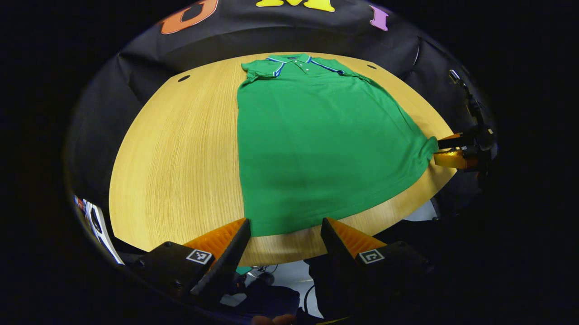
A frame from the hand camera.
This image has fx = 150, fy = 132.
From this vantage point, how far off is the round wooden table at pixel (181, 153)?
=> 188 mm.
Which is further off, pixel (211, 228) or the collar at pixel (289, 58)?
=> The collar at pixel (289, 58).
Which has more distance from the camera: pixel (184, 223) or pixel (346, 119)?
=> Pixel (346, 119).
